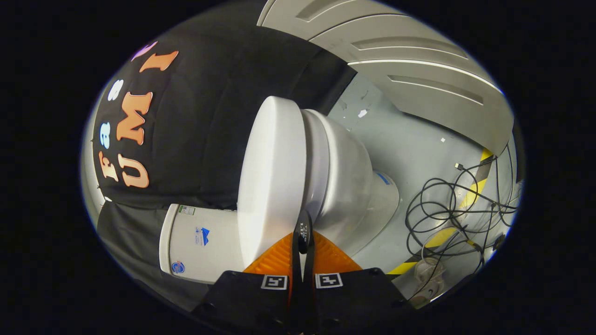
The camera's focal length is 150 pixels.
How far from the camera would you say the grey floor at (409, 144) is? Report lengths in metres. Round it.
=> About 0.45m
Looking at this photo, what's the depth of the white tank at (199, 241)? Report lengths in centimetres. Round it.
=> About 38cm
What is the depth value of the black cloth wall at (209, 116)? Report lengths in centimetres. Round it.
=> About 71cm
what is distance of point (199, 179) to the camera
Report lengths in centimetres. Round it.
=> About 99cm
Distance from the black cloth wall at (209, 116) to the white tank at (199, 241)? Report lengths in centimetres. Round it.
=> About 75cm
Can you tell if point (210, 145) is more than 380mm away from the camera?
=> Yes
